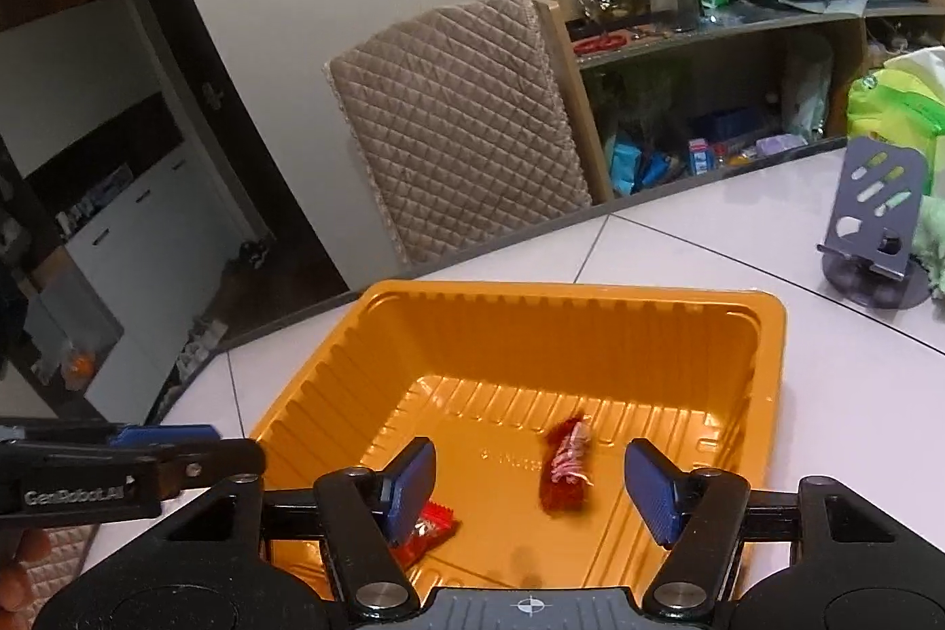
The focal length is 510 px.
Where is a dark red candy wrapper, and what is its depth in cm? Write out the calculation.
Position in the image: (563, 484)
Edge pixels: (543, 463), (585, 463)
Size in the image = 585 - 543 = 42 px
True size ~ 2.2 cm
Depth = focal length * true size / size in the image = 510 * 2.2 / 42 = 26.7 cm
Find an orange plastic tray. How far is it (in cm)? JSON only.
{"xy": [472, 367], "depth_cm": 33.8}
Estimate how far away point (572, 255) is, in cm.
42.7
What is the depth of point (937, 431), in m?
0.203
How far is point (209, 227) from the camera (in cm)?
247.3
